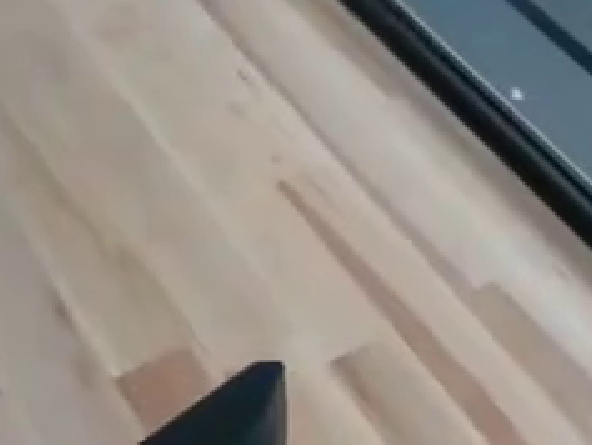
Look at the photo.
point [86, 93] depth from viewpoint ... 20 inches
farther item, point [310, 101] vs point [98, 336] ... point [310, 101]
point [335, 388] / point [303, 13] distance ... 12 inches
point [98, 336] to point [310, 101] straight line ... 8 inches
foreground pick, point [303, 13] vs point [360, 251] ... point [360, 251]
